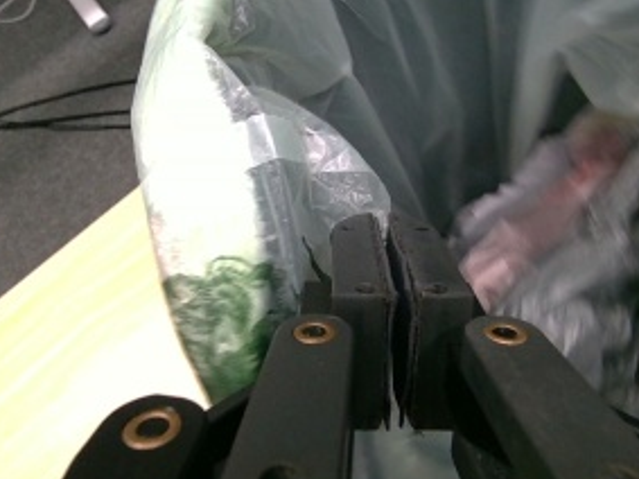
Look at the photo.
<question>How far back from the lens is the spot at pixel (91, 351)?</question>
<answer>416 mm</answer>
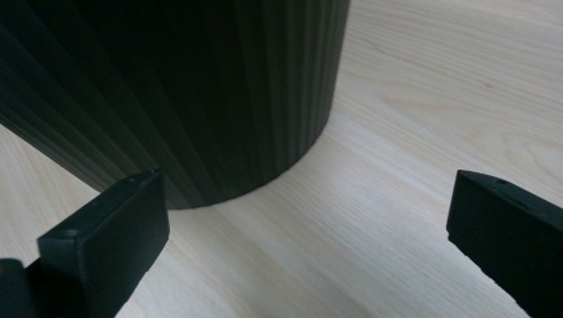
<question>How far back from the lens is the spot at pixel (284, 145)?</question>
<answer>152 mm</answer>
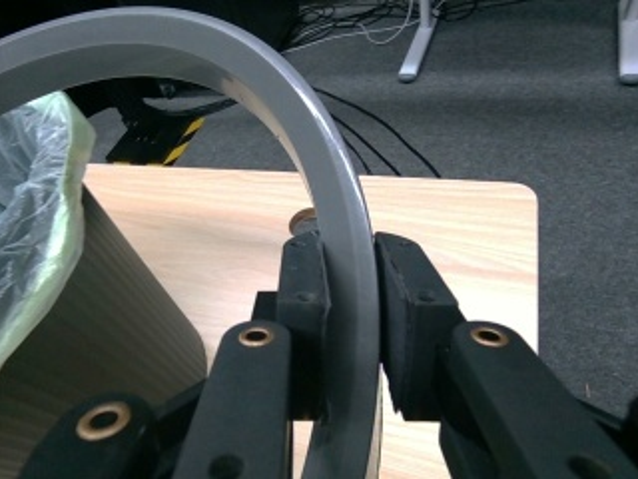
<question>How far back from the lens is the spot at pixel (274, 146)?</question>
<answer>1647 mm</answer>
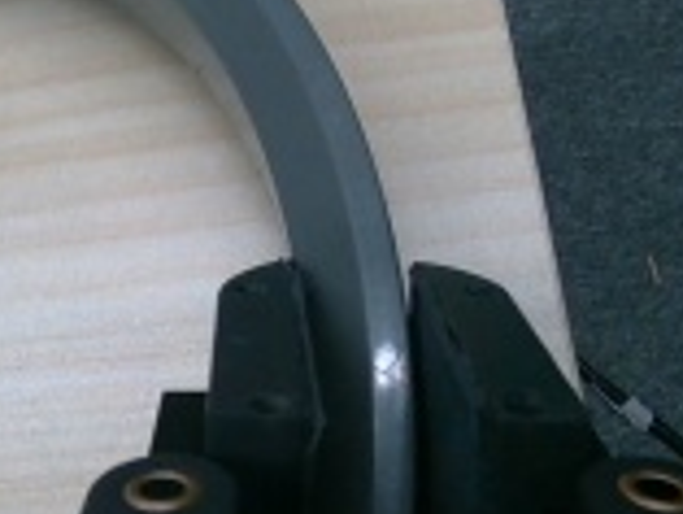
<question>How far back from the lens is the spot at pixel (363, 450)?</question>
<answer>91 mm</answer>
